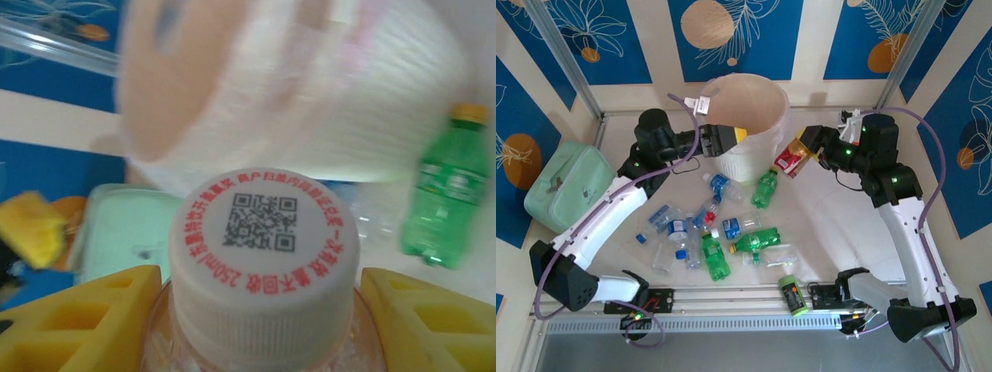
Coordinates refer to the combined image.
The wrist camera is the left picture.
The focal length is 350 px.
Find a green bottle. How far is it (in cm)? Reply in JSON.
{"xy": [445, 187], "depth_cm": 32.2}
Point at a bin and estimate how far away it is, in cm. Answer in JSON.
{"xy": [330, 97], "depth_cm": 22.3}
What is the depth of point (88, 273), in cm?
64.7
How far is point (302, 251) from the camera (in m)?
0.066
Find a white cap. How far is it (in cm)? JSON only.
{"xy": [264, 243], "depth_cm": 6.7}
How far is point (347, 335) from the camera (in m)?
0.080
